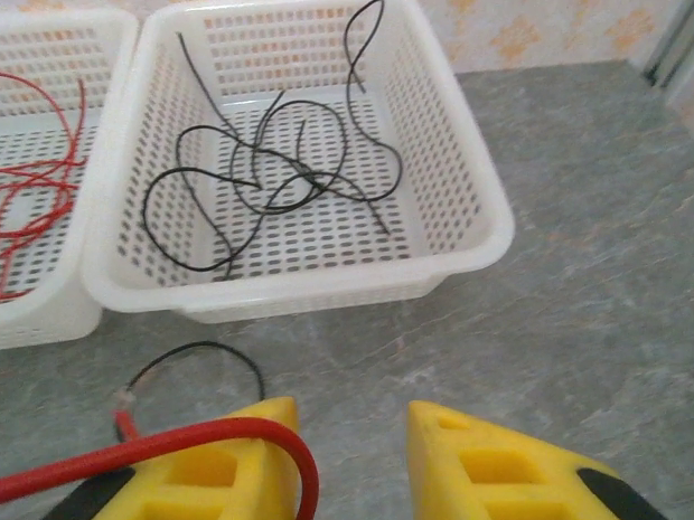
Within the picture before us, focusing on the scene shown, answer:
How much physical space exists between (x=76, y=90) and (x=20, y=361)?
0.974 ft

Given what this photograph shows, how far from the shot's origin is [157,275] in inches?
12.45

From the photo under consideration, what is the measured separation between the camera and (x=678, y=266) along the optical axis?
14.62 inches

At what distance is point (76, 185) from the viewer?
0.425 metres

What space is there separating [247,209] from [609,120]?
408mm

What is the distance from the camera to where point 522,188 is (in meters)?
0.426

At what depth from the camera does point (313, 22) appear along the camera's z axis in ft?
1.486

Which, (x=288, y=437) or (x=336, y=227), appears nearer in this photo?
(x=288, y=437)

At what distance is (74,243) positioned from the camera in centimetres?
27.0

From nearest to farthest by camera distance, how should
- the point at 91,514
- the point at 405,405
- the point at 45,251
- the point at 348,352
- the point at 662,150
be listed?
the point at 91,514 < the point at 405,405 < the point at 348,352 < the point at 45,251 < the point at 662,150

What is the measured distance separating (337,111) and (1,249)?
348 mm

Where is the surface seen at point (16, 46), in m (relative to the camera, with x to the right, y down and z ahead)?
(-0.330, -0.213, 0.439)

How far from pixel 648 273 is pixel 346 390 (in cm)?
27.8

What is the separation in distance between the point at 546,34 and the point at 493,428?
0.568 m

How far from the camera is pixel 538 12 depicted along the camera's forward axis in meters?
0.489

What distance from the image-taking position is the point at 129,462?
0.203 ft

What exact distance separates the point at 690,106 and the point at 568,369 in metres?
0.425

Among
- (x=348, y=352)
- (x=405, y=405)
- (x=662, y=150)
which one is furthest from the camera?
(x=662, y=150)

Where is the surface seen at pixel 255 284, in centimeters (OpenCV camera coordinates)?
(-5.2, 1.4, 25.0)

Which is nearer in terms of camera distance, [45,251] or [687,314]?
[687,314]

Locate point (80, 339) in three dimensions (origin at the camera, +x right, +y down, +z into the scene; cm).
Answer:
(-21.2, 6.3, 34.9)

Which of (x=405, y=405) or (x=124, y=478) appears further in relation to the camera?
(x=405, y=405)

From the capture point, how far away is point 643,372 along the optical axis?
1.052ft
